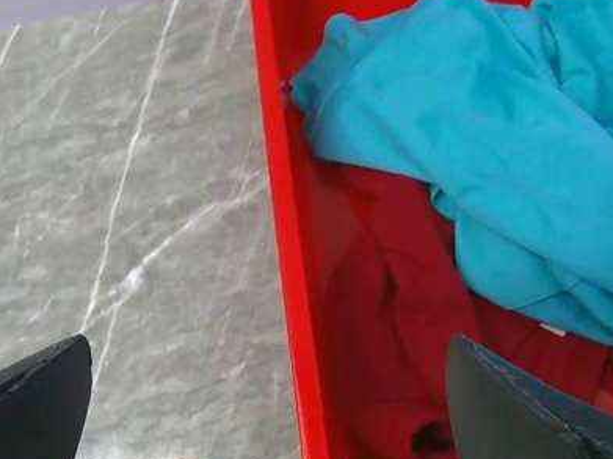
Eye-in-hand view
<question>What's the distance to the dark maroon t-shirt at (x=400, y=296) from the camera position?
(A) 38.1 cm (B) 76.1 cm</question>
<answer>(A)</answer>
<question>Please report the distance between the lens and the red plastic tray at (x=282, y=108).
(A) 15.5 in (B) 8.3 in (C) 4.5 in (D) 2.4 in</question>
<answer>(A)</answer>
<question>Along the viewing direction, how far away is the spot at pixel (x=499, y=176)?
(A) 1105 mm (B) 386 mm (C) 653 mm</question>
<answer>(B)</answer>
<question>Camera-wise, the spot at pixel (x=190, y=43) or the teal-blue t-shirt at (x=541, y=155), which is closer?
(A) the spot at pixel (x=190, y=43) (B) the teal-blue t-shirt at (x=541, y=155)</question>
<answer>(B)</answer>
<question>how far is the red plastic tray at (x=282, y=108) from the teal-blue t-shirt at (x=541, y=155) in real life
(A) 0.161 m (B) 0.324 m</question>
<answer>(A)</answer>
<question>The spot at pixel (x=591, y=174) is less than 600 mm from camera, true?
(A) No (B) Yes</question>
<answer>(B)</answer>
